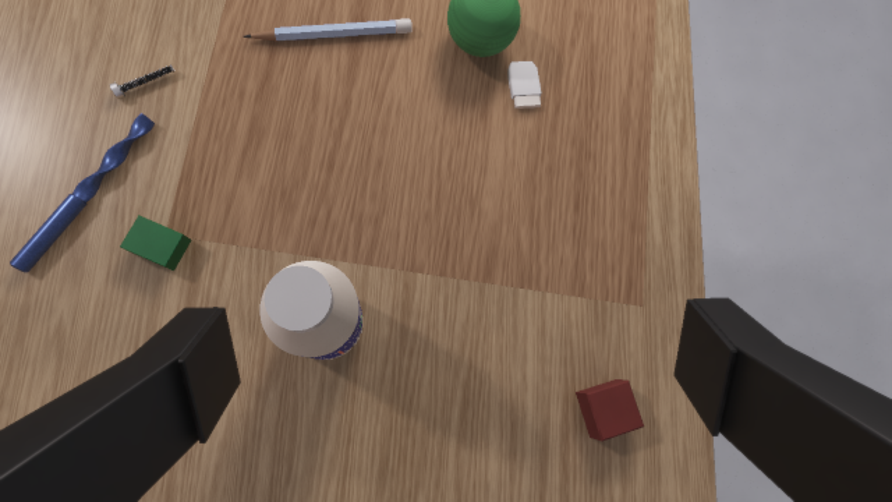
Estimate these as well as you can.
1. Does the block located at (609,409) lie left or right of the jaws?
The block located at (609,409) lies to the gripper's right.
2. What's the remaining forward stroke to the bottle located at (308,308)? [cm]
For the fingertips to be even with the bottle located at (308,308), the arm must advance 10 cm.
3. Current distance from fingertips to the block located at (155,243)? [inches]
From the end effector fingertips to the block located at (155,243) it is 12 in.
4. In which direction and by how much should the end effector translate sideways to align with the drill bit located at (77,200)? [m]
The lateral offset of the drill bit located at (77,200) from the gripper fingertips is 0.25 m to the left.
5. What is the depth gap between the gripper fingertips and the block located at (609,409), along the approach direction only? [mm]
Along the tool axis, the block located at (609,409) sits beyond the tool tip by 183 mm.
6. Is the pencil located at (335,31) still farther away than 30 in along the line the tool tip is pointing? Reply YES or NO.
NO
